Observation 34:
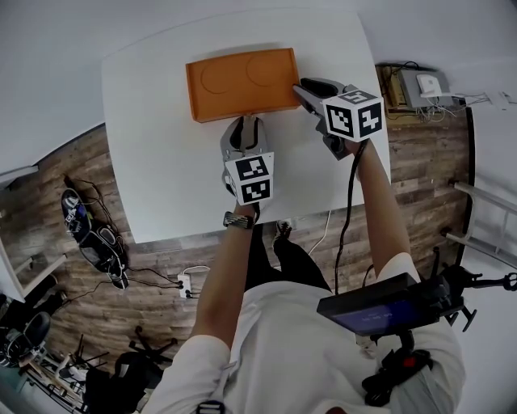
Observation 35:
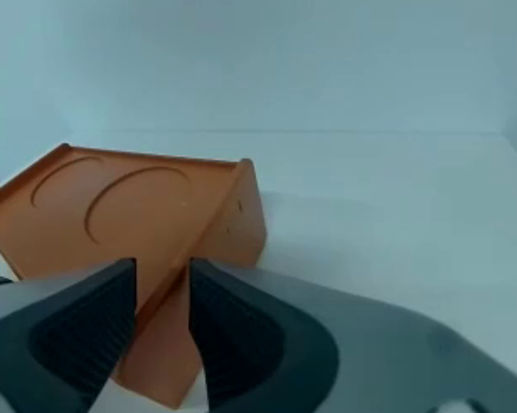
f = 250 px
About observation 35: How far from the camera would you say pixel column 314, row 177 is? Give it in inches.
10.6 inches
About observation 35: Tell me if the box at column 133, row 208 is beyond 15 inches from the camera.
no
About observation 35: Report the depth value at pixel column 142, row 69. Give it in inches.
13.0 inches
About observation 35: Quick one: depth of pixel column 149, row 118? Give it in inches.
15.7 inches
